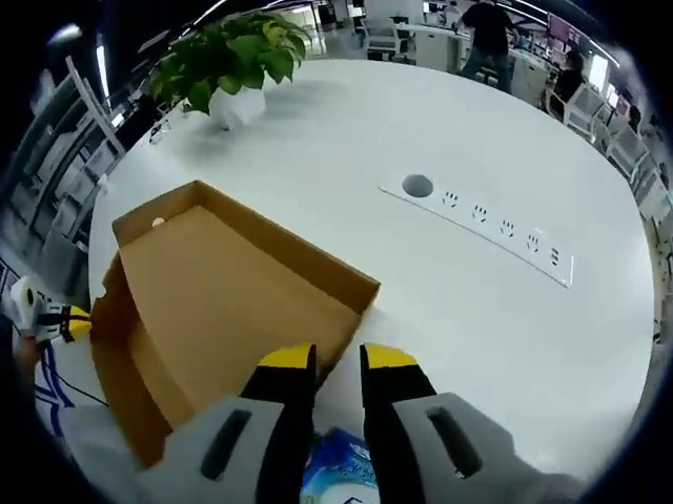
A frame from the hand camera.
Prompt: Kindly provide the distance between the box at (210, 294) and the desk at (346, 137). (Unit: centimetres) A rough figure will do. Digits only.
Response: 31

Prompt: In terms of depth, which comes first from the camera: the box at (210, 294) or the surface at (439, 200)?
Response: box at (210, 294)

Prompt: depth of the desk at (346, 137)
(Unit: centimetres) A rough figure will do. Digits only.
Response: 34

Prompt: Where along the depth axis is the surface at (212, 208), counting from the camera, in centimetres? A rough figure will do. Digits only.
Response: 27

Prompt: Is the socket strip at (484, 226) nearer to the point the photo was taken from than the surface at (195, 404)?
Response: no

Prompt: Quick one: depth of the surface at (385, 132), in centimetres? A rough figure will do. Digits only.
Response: 33

